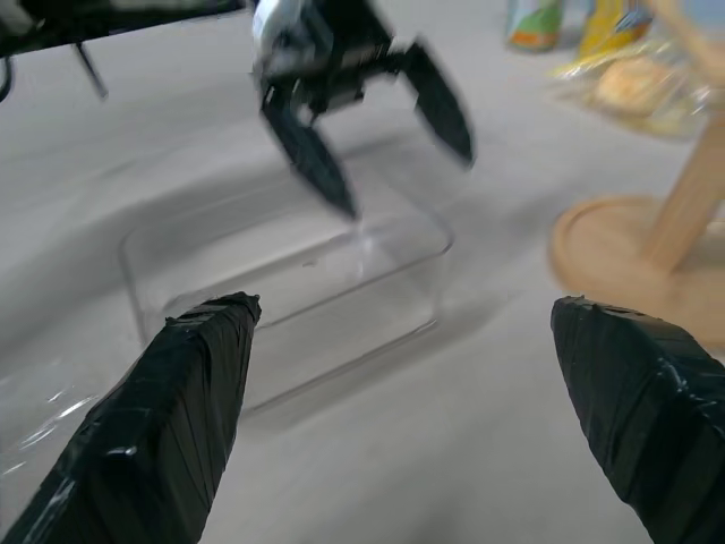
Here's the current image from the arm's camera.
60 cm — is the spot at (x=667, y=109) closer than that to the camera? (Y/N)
Y
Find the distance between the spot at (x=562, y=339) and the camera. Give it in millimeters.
about 98 mm
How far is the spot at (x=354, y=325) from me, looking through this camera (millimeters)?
about 259 mm
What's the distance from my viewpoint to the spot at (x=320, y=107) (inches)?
about 9.6 in
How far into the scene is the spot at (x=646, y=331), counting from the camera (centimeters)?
about 7.2 cm
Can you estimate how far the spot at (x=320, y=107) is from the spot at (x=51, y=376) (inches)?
about 8.2 in
